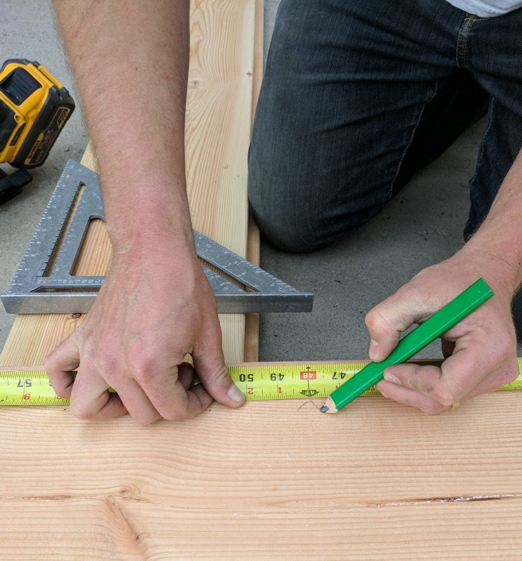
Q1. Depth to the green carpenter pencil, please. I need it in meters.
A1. 0.638

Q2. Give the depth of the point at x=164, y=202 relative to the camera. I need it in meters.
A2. 0.658

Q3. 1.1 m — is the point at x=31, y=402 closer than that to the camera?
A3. Yes

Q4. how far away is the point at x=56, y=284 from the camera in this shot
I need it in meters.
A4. 0.849

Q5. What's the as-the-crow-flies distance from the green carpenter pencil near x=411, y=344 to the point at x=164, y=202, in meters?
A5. 0.233

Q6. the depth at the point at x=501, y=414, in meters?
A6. 0.671

